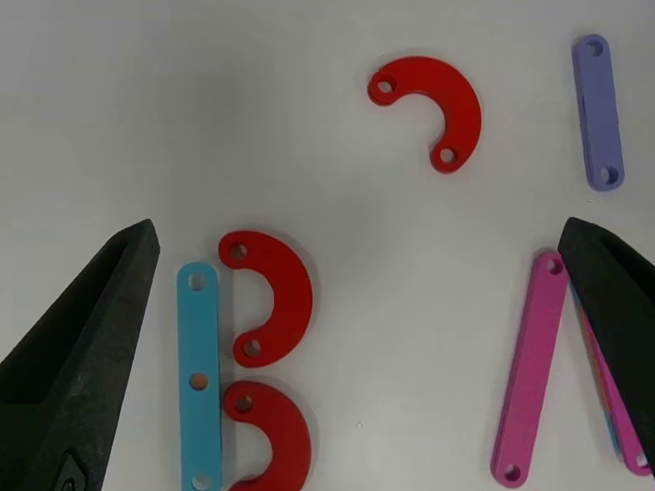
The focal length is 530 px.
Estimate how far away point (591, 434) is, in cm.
28.7
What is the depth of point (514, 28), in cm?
29.8
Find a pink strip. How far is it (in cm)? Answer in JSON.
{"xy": [549, 278], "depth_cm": 28.3}
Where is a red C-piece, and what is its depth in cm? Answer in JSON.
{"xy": [418, 74], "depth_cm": 28.4}
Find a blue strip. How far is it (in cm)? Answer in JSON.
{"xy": [197, 276], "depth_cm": 27.1}
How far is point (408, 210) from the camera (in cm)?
28.7
